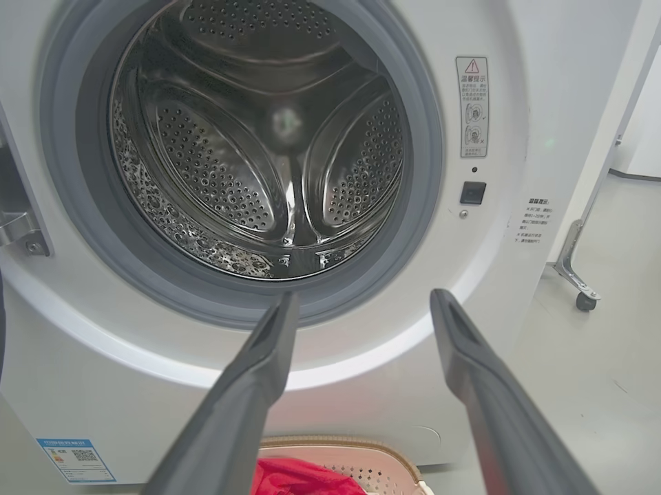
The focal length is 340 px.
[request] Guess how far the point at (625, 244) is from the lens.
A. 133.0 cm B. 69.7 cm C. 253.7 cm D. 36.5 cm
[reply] A
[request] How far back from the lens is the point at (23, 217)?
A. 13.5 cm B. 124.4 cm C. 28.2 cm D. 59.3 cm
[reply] C
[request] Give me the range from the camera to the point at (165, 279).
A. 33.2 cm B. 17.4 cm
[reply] A
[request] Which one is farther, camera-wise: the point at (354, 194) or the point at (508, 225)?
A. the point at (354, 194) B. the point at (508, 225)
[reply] A
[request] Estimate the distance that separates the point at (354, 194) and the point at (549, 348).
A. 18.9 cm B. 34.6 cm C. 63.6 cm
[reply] C
